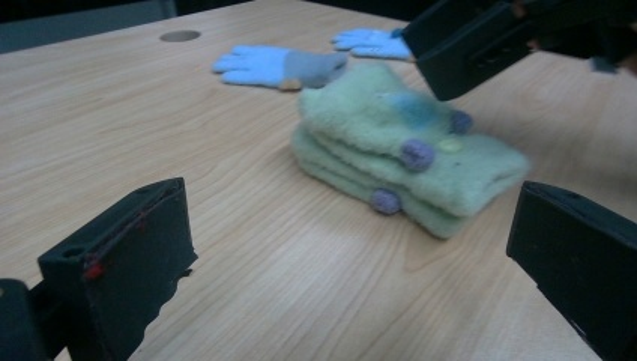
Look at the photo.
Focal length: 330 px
Query: Tell me: the spot at pixel 603,75 or the spot at pixel 559,30, which is nearer the camera?
1. the spot at pixel 603,75
2. the spot at pixel 559,30
Result: 2
Query: Check which of the spot at pixel 398,269 and the spot at pixel 292,324 is farther from the camera.
1. the spot at pixel 398,269
2. the spot at pixel 292,324
Result: 1
Query: So how far is the spot at pixel 603,75 from the spot at pixel 340,84?
1. 12.7 inches
2. 1.2 inches
3. 2.7 inches
4. 5.8 inches
Result: 1
Query: How far is the spot at pixel 340,84 from where the picture was taken?
1. 7.0 inches
2. 11.1 inches
3. 17.6 inches
Result: 1
Query: Order the spot at pixel 434,214 and the spot at pixel 206,164 by distance to the camera: which is closest?
1. the spot at pixel 434,214
2. the spot at pixel 206,164
Result: 1
Query: Let me check the distance from the spot at pixel 398,269 to the spot at pixel 206,164.
1. 17.3 inches
2. 5.2 inches
3. 9.5 inches
Result: 2
